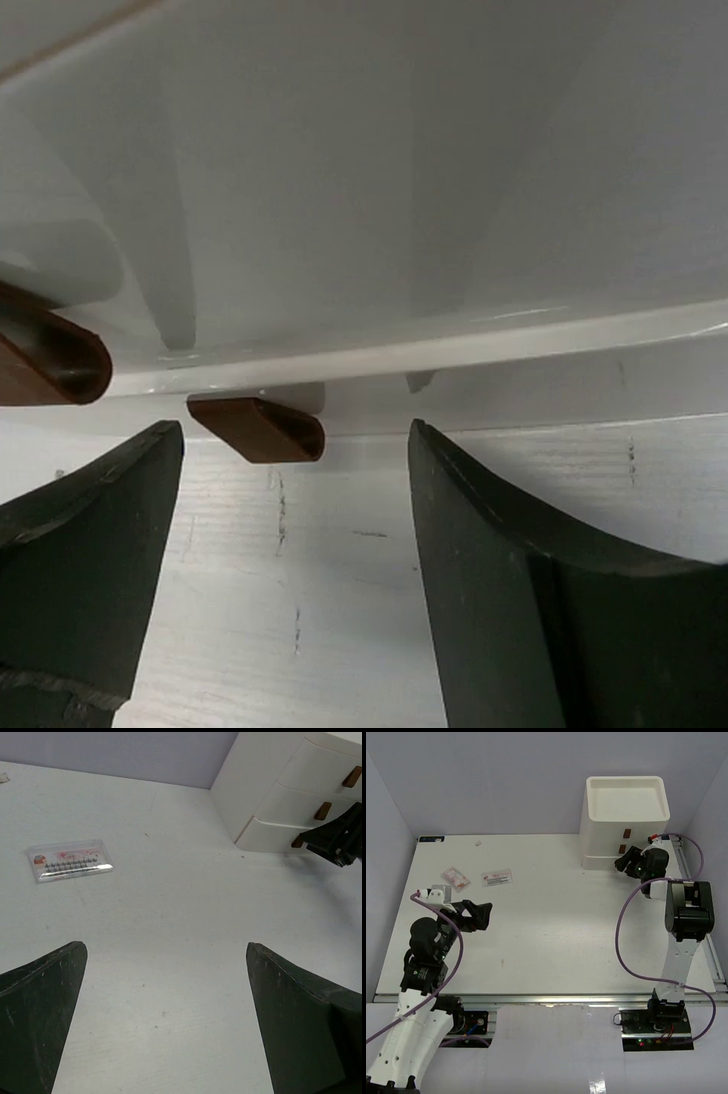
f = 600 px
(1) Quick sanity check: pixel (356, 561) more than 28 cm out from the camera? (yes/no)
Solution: no
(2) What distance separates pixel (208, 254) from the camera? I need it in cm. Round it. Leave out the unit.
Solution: 7
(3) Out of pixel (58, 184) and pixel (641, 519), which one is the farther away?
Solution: pixel (641, 519)
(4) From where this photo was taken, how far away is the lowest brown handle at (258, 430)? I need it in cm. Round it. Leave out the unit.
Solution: 14
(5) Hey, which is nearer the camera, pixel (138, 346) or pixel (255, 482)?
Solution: pixel (138, 346)
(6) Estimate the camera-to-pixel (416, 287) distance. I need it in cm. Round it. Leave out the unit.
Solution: 8
